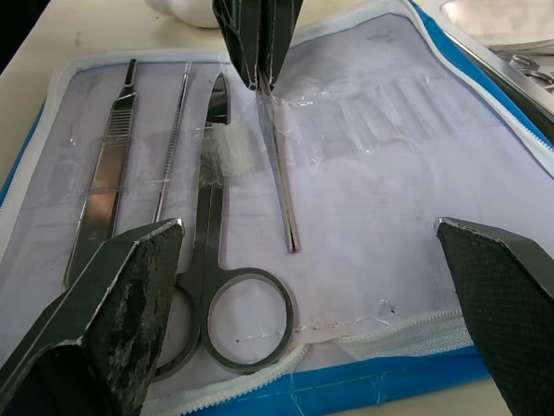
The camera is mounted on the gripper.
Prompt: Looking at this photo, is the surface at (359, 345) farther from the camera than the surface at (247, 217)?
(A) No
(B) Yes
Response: A

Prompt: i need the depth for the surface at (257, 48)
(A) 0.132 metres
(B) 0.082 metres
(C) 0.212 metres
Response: A

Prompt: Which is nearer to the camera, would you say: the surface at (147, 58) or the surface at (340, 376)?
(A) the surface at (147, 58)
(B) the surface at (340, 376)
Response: B

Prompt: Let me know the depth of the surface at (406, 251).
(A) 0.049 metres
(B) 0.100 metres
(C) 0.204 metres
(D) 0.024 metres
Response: B

